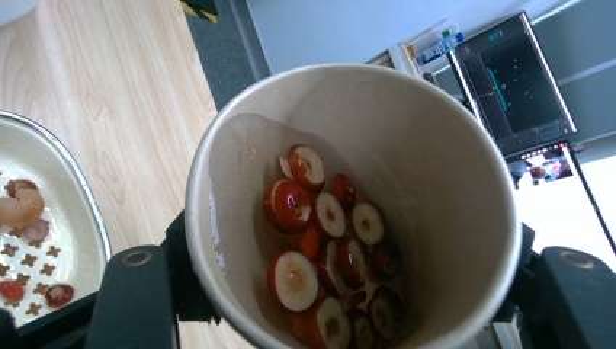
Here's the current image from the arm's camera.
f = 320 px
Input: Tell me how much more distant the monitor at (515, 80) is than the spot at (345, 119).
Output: The gap is 134.3cm.
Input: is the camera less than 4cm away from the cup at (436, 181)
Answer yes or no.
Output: No
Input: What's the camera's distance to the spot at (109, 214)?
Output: The spot at (109, 214) sits about 32.9cm away.
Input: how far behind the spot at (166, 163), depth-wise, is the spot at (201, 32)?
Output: The gap is 106.8cm.
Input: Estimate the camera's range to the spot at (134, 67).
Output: I'd estimate 41.2cm.
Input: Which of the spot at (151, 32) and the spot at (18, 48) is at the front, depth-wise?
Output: the spot at (18, 48)
